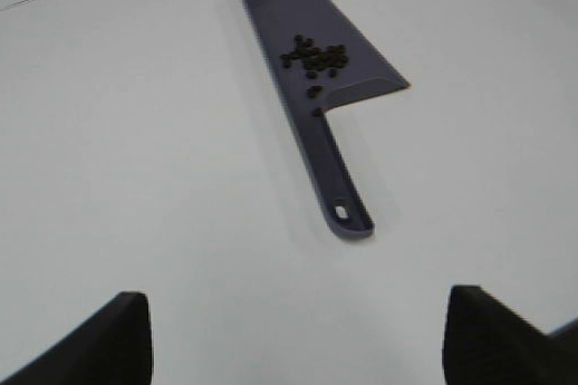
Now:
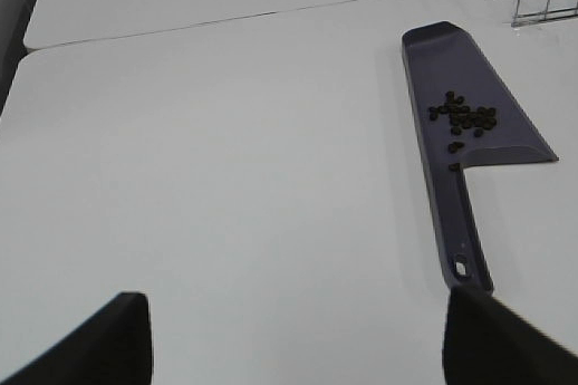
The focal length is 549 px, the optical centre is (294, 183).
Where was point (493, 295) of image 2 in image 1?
[375, 229]
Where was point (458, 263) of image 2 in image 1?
[337, 208]
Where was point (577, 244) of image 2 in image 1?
[439, 162]
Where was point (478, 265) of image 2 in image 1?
[356, 205]
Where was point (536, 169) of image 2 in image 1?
[392, 98]
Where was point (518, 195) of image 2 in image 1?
[380, 127]
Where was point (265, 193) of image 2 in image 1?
[130, 180]
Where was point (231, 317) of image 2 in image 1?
hidden
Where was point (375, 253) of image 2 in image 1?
[257, 216]
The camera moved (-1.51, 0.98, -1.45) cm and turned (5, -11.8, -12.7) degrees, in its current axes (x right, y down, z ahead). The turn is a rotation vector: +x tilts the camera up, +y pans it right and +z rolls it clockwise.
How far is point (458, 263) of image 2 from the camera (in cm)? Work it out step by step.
In image 1: (337, 208)
Lens distortion: small
With the camera's turn undone = (337, 208) rotated by (-5, 11.8, 12.7) degrees = (442, 280)
Parallax in y = 280 - 263 = 17 px
Pixels from centre = 280 - 183 = 97 px
Depth = (focal length · move down - pixels from centre · move ahead) / parallax = (549 · 0.98 - 97 · (-1.45)) / 17 = (538.02 - (-140.65)) / 17 = 678.67 / 17 = 39.9 cm
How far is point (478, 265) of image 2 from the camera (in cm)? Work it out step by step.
In image 1: (356, 205)
Lens distortion: small
With the camera's turn undone = (356, 205) rotated by (-5, 11.8, 12.7) degrees = (463, 282)
Parallax in y = 282 - 265 = 17 px
Pixels from centre = 282 - 183 = 99 px
Depth = (focal length · move down - pixels from centre · move ahead) / parallax = (549 · 0.98 - 99 · (-1.45)) / 17 = (538.02 - (-143.55)) / 17 = 681.57 / 17 = 40.1 cm
